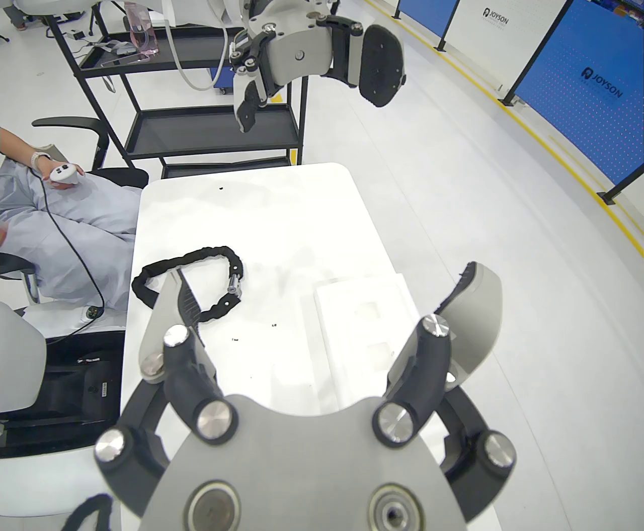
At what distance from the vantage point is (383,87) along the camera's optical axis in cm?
19.8

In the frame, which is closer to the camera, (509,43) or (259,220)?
(259,220)

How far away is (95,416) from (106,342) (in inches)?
8.05

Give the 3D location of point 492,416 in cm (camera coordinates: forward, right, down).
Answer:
(93.5, 73.7, 68.7)

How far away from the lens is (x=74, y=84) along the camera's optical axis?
187.3cm

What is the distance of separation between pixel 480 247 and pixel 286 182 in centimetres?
123.8

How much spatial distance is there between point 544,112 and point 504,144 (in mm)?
703

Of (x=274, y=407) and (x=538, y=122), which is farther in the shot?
(x=538, y=122)

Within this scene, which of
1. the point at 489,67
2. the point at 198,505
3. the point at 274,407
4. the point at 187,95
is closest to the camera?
the point at 198,505

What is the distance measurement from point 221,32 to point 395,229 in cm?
119.5

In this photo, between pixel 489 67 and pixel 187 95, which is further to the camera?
pixel 489 67

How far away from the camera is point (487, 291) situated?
0.085 m

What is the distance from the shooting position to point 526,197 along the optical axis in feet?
5.340

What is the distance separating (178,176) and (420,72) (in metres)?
2.676

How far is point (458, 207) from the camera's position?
1493mm

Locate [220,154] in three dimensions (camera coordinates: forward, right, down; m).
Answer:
(1.477, -0.603, -0.614)

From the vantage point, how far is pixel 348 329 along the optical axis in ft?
1.558

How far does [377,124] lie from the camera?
1869 mm

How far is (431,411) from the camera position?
0.209 feet

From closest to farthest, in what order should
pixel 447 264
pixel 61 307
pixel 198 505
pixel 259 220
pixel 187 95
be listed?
pixel 198 505
pixel 259 220
pixel 61 307
pixel 447 264
pixel 187 95

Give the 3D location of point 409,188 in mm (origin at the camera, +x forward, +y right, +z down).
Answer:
(1534, 597, -419)

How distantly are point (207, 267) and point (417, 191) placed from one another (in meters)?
1.396

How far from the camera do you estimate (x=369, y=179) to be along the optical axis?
5.042 ft
